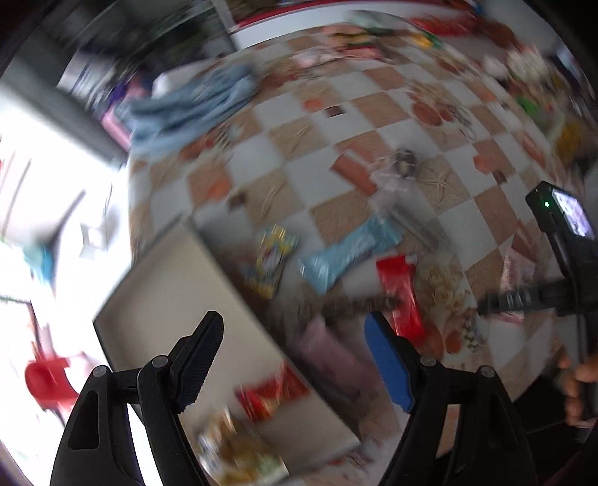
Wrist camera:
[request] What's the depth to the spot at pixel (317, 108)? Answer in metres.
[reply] 0.275
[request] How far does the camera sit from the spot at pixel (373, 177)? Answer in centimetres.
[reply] 22.5
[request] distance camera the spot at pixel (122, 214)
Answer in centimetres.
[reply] 106.8
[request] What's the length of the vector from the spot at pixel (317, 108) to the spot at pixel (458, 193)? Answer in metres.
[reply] 0.217
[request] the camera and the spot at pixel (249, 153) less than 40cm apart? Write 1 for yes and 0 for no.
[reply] 1
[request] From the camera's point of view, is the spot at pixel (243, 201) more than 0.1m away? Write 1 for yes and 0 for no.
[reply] 1
